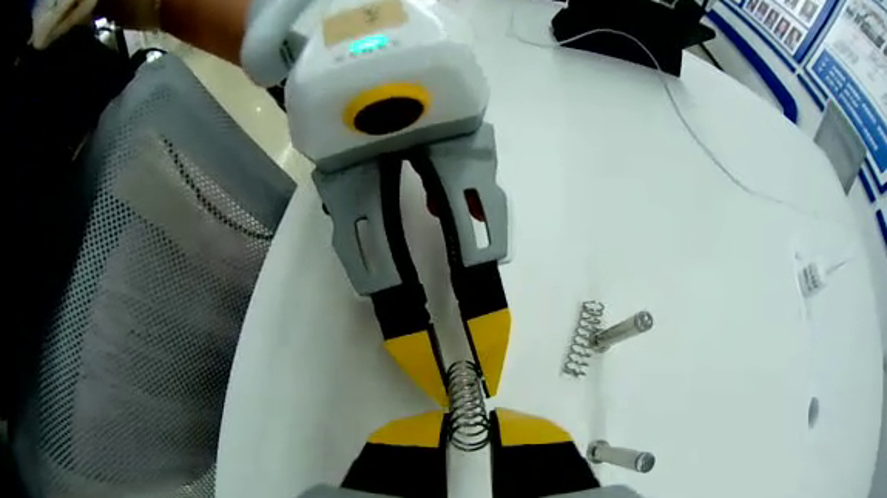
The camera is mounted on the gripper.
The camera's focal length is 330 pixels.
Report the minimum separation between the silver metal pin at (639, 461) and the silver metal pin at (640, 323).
approximately 6.1 cm

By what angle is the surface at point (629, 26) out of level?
approximately 86 deg

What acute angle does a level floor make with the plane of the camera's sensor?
approximately 26 deg

